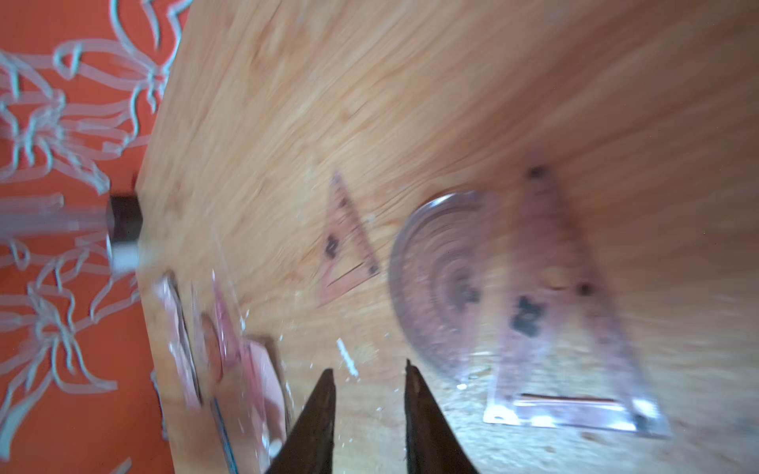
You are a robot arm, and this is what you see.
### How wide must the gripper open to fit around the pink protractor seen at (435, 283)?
5.7 centimetres

